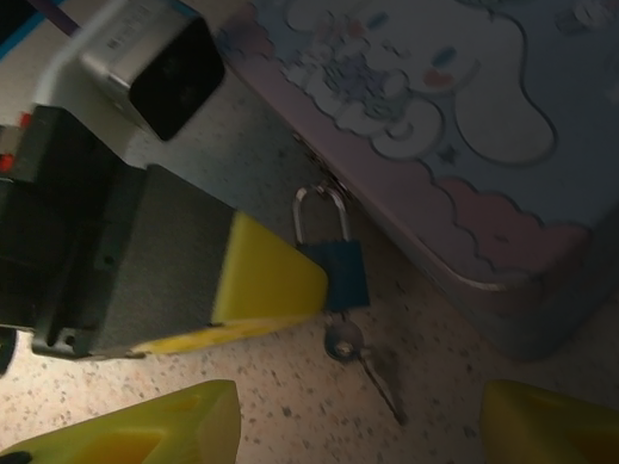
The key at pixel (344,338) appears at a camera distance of 6.4 inches.
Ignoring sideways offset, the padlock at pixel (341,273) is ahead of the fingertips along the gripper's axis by 2.7 inches.
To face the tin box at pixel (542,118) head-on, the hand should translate 1.8 inches right and 1.8 inches up.
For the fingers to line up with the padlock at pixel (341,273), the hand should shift 0.2 inches left.
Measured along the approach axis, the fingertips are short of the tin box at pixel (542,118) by 1.9 inches.
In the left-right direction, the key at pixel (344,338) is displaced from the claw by 0.2 inches left.
